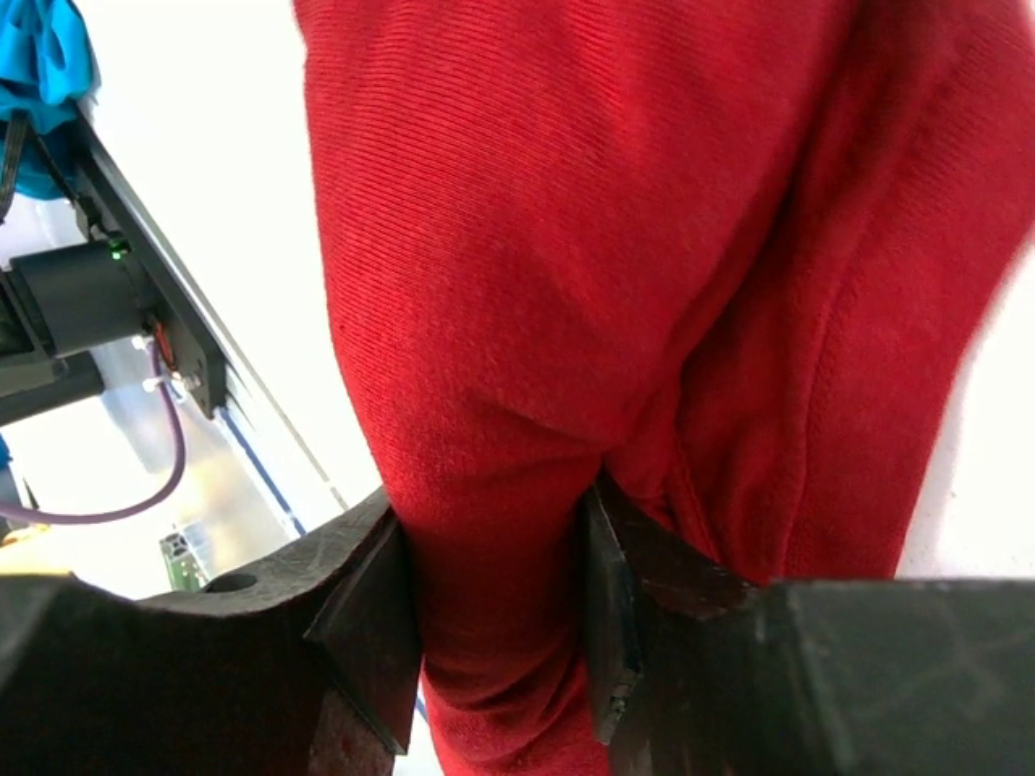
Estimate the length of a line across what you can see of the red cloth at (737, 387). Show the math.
Physical size ≈ 9.4 cm
Endpoints: (346, 387), (950, 387)
Apparent size = 950 - 346 = 604 px
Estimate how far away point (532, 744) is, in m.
0.132
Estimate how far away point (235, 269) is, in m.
0.305
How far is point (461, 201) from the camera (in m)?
0.081
